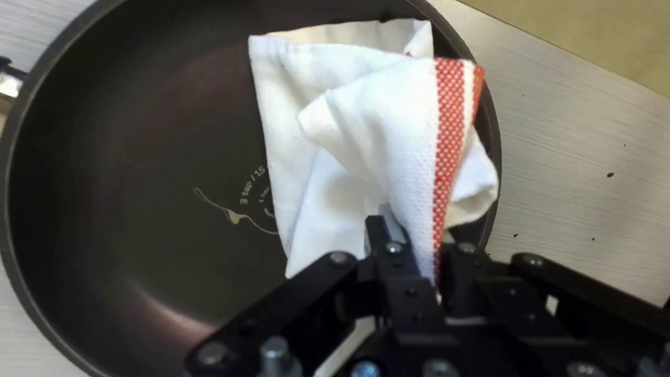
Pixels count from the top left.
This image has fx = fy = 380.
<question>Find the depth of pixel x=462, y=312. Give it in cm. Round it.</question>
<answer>12 cm</answer>
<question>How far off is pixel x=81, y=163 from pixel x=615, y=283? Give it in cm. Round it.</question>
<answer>55 cm</answer>
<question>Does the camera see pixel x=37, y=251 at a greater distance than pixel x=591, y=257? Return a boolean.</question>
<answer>False</answer>
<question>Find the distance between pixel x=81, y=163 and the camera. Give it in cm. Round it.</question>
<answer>24 cm</answer>
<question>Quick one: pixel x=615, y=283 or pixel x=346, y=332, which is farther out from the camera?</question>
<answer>Pixel x=615, y=283</answer>
